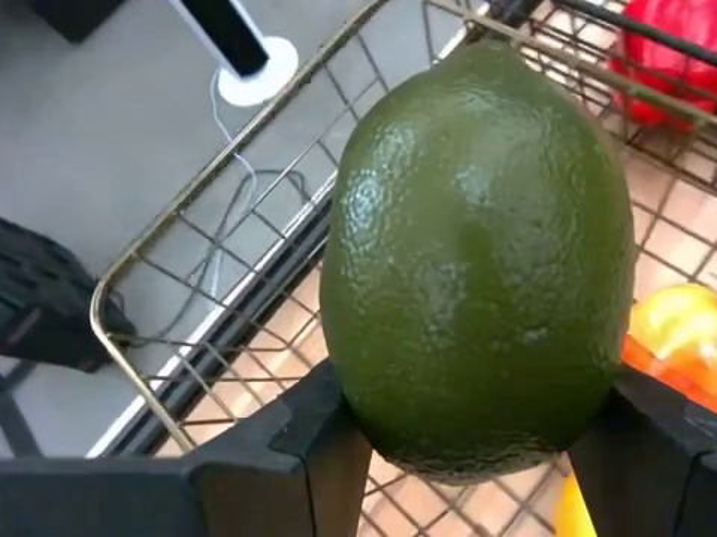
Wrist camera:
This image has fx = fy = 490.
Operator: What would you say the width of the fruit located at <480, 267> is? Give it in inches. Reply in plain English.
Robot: Maybe 1.9 in.
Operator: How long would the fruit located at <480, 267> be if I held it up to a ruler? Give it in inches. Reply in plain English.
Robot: Around 2.8 in, longest side.
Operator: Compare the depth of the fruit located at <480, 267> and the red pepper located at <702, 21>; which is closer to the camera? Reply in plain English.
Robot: The fruit, I think.
